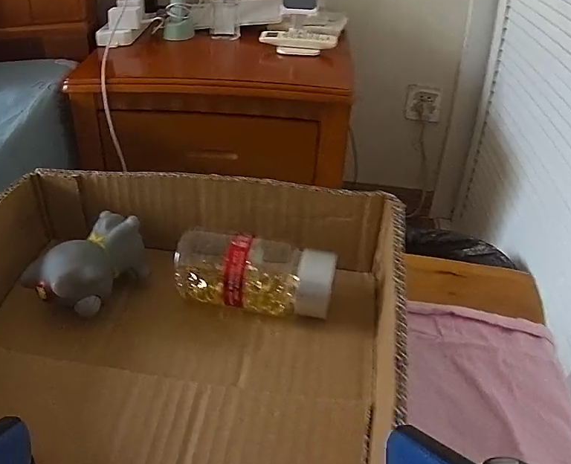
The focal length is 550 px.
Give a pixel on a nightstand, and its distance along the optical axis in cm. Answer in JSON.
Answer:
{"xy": [214, 107], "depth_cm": 87.6}

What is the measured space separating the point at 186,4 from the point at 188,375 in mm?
888

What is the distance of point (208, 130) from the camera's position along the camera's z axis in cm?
90.0

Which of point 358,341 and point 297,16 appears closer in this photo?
point 358,341

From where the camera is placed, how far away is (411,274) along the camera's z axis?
40.0cm

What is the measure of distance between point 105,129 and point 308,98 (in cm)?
35.0

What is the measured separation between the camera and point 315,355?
0.312 metres

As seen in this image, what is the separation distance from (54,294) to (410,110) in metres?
1.121

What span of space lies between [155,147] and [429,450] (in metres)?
0.870

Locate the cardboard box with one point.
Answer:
(388, 306)

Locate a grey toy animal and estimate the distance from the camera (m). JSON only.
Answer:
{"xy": [91, 268], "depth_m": 0.304}

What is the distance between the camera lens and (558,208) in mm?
801

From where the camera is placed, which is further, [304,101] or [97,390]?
[304,101]

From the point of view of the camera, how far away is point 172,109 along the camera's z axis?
2.885 ft

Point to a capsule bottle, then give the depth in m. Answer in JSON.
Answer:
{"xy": [256, 274], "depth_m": 0.312}

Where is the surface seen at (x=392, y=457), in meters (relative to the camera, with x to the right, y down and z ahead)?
(0.027, 0.054, 0.127)

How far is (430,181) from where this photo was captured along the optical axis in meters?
1.386

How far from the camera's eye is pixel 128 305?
0.337m

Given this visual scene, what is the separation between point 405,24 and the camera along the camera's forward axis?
1.164 meters

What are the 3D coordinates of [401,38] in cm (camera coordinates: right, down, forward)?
(26.9, -43.8, 118.3)

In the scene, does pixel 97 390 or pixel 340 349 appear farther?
pixel 340 349
